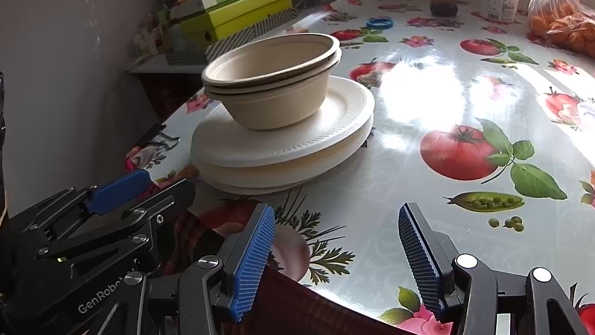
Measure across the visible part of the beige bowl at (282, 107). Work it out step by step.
Physical size ≈ 8.6 cm
Edges: (230, 114), (326, 93)
Size in the image = √((326 − 230)² + (114 − 93)²) = 98 px
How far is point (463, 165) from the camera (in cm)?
19.0
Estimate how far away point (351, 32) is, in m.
0.491
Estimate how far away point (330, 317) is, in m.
0.124
